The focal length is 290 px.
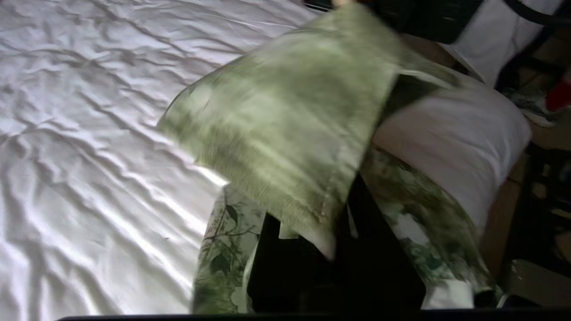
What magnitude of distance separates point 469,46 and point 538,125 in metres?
0.551

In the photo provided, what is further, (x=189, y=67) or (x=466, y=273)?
(x=189, y=67)

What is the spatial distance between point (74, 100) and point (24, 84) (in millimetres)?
101

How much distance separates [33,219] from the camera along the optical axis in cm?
38.7

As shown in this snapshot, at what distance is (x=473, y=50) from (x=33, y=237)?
1311 millimetres

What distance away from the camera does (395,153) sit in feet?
1.497

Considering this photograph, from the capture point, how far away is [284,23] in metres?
0.606

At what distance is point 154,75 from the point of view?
518 millimetres

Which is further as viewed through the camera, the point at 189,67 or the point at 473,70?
the point at 473,70

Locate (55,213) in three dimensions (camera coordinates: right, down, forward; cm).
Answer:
(-31.0, 6.6, 39.3)

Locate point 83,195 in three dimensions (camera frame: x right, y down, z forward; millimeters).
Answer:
(-282, 44, 407)

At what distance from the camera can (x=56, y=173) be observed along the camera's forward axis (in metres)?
0.421

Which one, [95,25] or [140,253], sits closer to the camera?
[140,253]

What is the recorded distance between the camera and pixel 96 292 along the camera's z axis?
34.4 cm

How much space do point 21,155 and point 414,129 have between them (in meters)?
0.618

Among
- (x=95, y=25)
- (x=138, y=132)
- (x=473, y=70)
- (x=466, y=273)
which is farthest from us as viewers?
(x=473, y=70)

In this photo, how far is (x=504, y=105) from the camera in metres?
0.518

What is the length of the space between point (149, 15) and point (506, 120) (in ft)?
2.367

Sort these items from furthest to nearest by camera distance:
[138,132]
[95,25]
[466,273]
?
[95,25] → [138,132] → [466,273]

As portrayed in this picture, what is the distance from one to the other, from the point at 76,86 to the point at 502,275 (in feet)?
2.388

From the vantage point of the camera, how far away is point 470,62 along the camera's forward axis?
3.490 ft

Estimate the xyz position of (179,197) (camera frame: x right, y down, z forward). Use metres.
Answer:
(-0.145, 0.047, 0.407)

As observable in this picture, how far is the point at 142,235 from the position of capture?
38.2cm
